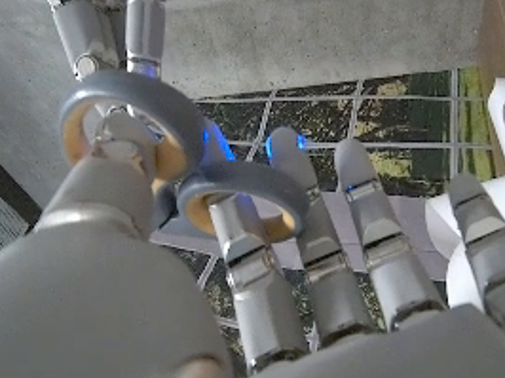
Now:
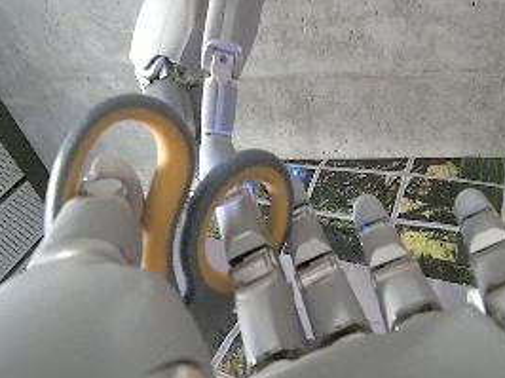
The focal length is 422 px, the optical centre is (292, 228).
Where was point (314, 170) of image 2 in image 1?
[264, 102]
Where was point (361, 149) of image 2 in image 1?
[309, 75]
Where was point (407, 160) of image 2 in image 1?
[356, 83]
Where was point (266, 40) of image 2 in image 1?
out of view
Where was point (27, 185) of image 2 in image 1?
out of view
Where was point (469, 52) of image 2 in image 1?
out of view
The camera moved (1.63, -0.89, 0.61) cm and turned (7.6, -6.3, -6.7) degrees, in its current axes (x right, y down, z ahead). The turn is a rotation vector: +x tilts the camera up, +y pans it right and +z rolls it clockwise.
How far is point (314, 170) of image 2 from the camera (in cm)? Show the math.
Match in image 1: (264, 102)
Lens distortion: small, but non-square pixels can throw off triangulation
Depth ≈ 99.8 cm
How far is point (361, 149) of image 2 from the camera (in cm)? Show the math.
Match in image 1: (309, 75)
Lens distortion: small, but non-square pixels can throw off triangulation
Depth ≈ 104.1 cm
